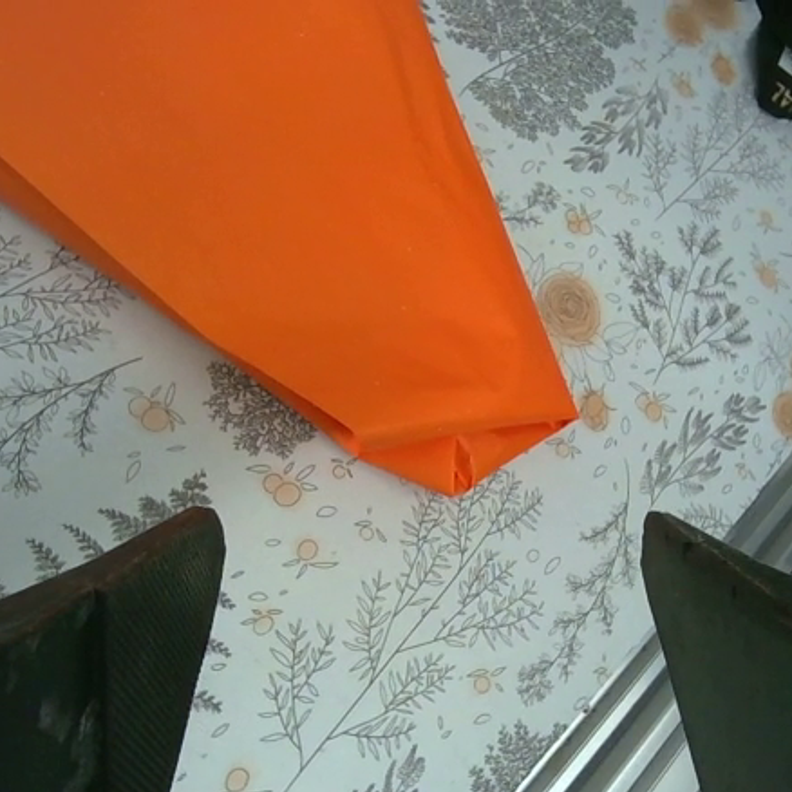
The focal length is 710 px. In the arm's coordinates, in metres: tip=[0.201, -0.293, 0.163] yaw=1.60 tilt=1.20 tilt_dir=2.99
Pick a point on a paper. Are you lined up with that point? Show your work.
Paper: pixel (268, 199)
Spot straight below the gripper: (281, 582)
Error right in the image ≈ -0.023 m
Error up in the image ≈ 0.145 m
Image right, in the arm's axes = (cos(yaw), sin(yaw)) = (cos(1.60), sin(1.60)) = (-0.029, 1.000)
Image up, in the arm's axes = (-sin(yaw), cos(yaw)) = (-1.000, -0.029)
Move = error right × image right + error up × image up = -0.023 × (-0.029, 1.000) + 0.145 × (-1.000, -0.029) = (-0.144, -0.027) m
Goal = tip + move = (0.201, -0.293) + (-0.144, -0.027) = (0.057, -0.320) m
Length of the move = √((-0.144)² + (-0.027)²) = 0.147 m
Lined up (within 0.02 m)? 0.147 ≥ 0.02, so no
